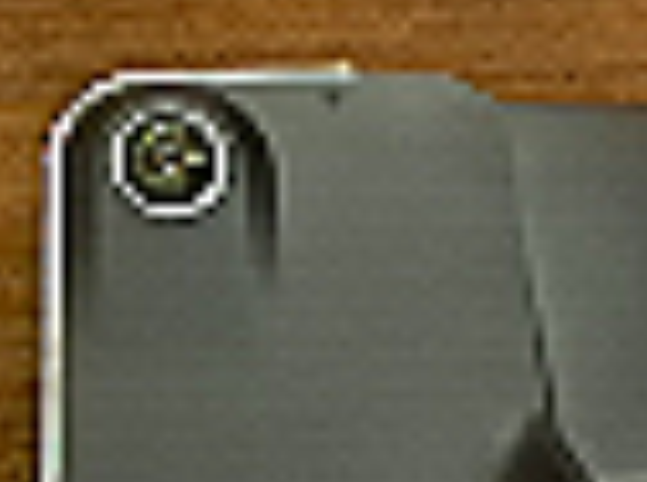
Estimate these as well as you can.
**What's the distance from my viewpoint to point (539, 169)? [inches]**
About 21.2 in from the camera.

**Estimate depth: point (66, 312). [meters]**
Around 0.440 m.

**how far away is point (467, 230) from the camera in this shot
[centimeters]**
It's about 47.3 cm away.

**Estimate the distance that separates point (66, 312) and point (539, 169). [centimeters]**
It comes to 27.0 cm.

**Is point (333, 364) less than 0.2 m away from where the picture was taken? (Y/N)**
N.

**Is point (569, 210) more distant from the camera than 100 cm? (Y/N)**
N.

